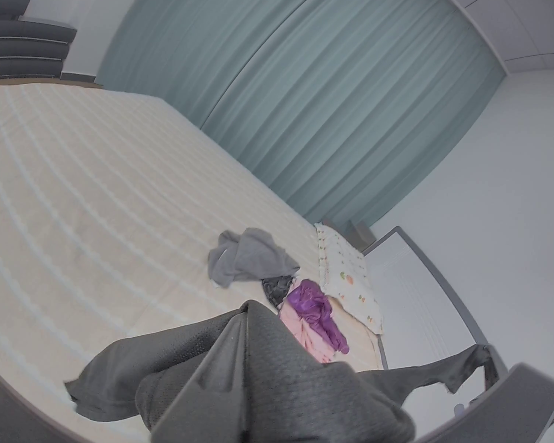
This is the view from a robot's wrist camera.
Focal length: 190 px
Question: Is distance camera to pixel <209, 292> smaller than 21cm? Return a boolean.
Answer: false

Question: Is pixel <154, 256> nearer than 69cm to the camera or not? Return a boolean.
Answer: true

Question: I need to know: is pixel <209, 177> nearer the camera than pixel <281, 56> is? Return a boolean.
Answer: true

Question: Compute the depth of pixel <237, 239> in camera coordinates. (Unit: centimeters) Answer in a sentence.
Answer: I'd say 58.1cm.

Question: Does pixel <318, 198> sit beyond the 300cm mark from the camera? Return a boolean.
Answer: false

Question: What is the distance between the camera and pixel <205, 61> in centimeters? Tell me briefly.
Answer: About 123.2cm from the camera.

